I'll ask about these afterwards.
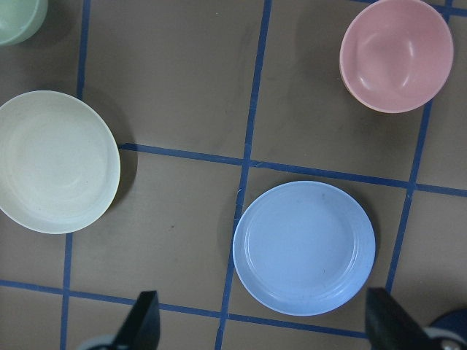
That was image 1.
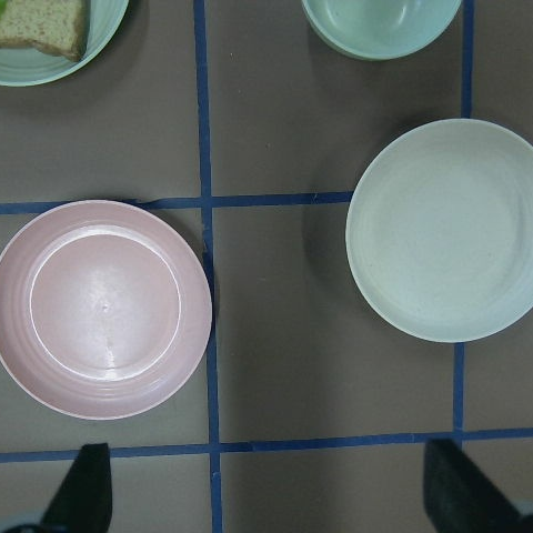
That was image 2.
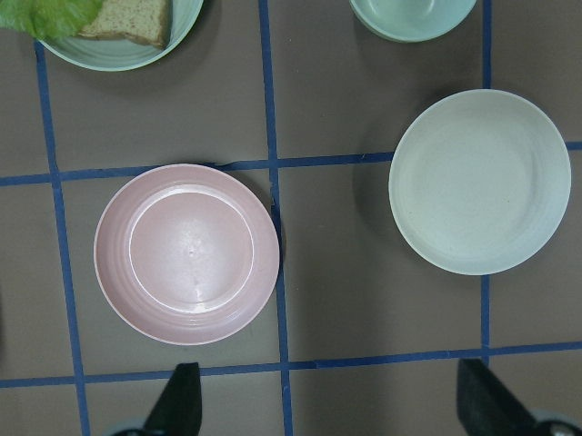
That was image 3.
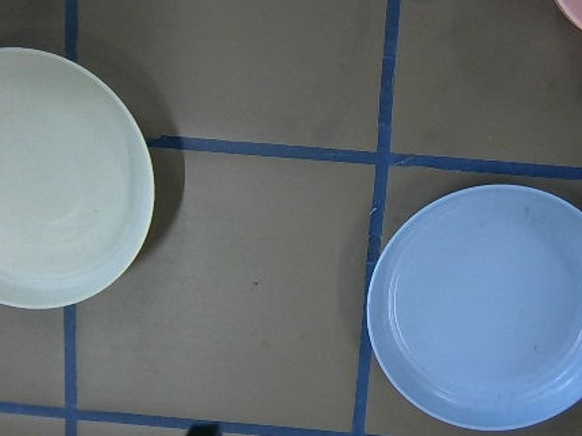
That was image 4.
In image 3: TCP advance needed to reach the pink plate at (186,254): 327 millimeters
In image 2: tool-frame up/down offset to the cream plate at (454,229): 57 millimeters up
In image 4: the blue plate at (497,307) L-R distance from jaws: 95 millimeters to the right
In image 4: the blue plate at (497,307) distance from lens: 511 millimeters
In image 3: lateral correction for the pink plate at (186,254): Left
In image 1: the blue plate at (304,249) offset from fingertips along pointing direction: 335 millimeters
